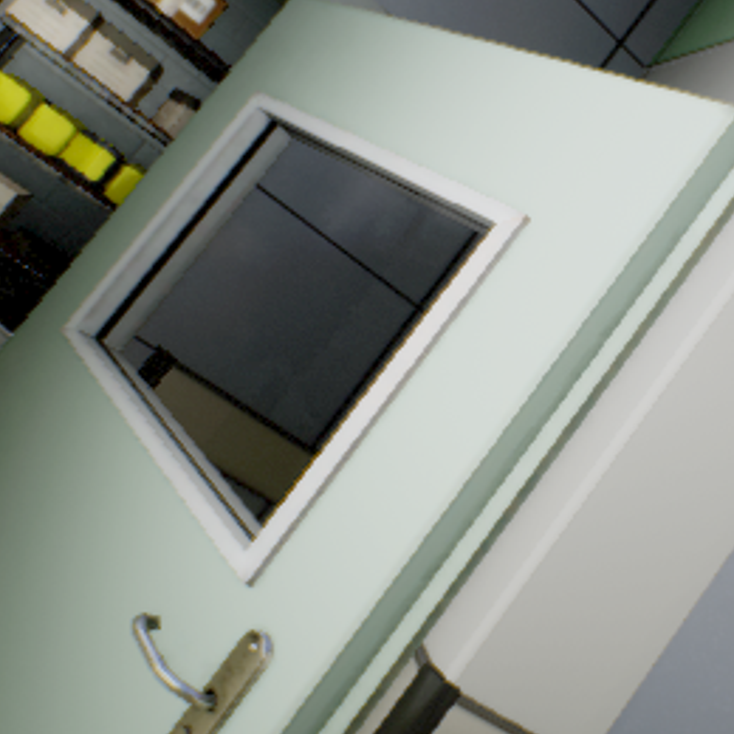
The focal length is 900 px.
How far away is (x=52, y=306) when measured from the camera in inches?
90.3

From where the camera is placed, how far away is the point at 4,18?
5106 mm

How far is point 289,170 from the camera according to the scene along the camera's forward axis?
8.10 ft

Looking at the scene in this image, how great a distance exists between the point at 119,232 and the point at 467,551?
136 centimetres

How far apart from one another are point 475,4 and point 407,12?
19 centimetres

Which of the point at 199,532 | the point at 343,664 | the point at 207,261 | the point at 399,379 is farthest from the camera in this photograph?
the point at 207,261

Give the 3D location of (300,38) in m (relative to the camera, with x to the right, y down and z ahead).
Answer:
(-0.13, -0.76, 2.16)

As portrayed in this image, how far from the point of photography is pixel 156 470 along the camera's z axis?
1.69 meters

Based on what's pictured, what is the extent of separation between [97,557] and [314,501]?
0.49 meters

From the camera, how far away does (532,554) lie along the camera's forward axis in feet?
4.47

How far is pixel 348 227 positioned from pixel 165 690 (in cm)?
141

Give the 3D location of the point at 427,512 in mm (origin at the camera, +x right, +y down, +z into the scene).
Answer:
(88, 192, 1215)

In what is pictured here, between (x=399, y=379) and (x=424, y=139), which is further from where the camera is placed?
(x=424, y=139)

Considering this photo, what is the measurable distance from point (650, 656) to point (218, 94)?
1633 millimetres

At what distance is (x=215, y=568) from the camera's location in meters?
1.45

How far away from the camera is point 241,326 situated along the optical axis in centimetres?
252

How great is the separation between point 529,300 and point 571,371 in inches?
5.0

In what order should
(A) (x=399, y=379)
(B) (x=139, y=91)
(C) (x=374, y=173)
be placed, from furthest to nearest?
(B) (x=139, y=91) → (C) (x=374, y=173) → (A) (x=399, y=379)

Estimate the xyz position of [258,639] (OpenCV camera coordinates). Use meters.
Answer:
(-0.13, 0.37, 1.30)

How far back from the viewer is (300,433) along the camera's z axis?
259cm

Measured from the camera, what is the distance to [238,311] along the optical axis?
251 cm

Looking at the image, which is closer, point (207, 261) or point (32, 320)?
point (32, 320)
